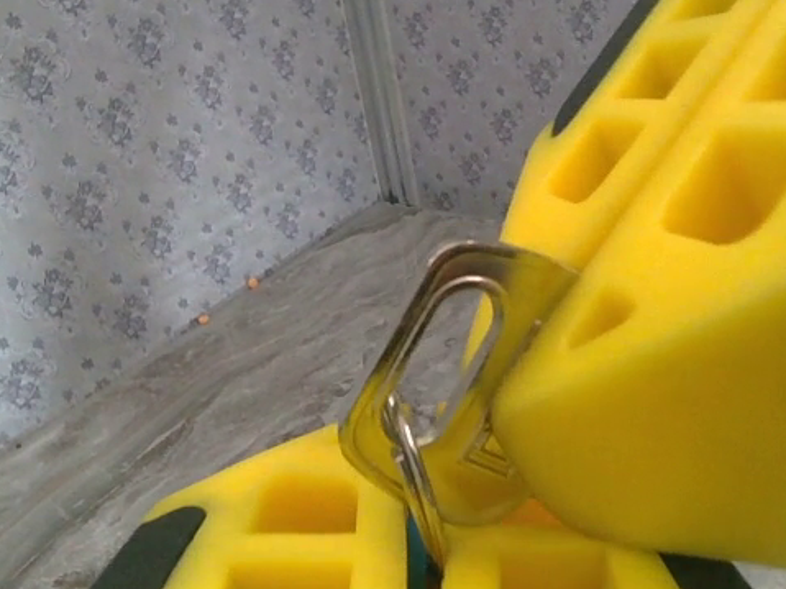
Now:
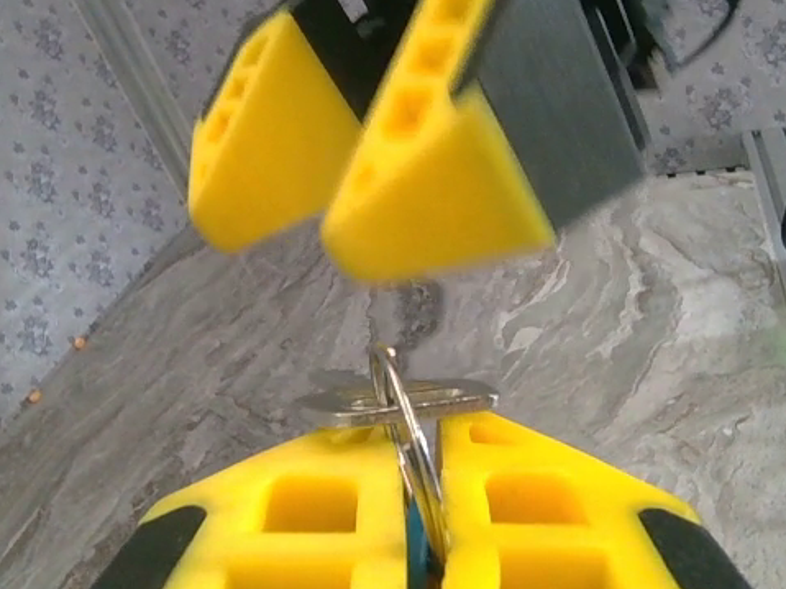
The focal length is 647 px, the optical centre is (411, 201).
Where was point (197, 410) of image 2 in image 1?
[348, 380]
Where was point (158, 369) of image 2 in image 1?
[319, 329]
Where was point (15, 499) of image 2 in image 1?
[166, 405]
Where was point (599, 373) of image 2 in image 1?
out of view
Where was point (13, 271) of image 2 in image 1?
[218, 198]
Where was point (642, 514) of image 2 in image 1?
on the gripper
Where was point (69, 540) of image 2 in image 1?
[203, 461]
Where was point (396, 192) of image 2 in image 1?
moved
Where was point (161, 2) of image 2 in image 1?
out of view
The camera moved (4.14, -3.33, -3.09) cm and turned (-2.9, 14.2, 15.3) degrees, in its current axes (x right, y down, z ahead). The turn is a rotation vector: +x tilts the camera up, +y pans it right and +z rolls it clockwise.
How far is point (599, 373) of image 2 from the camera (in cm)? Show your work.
Match in image 1: out of view, so can't triangulate
Depth ≈ 49.2 cm
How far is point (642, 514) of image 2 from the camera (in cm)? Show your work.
Match in image 1: it moves with the camera, so can't triangulate
Depth ≈ 6.2 cm
